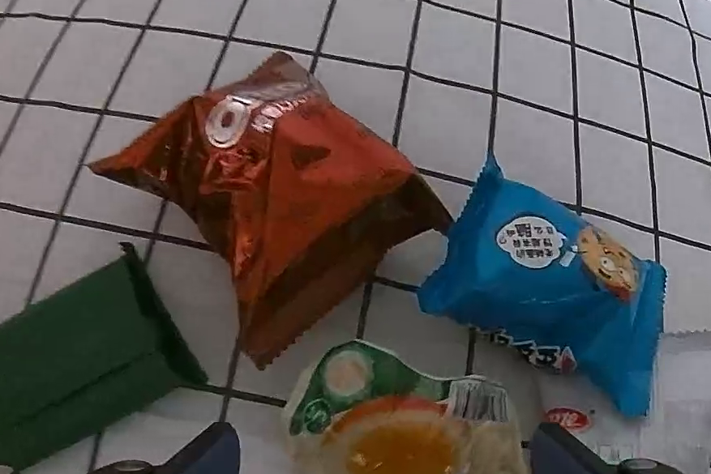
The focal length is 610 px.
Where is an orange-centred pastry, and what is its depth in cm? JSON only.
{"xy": [401, 446], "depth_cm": 15.8}
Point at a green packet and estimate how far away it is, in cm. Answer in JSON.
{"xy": [61, 373], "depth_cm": 16.8}
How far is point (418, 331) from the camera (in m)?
0.203
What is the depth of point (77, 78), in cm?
21.6
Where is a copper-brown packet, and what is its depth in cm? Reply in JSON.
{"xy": [280, 202], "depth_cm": 15.9}
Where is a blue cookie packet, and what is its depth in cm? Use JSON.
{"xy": [555, 283], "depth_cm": 17.6}
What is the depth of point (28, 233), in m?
0.190
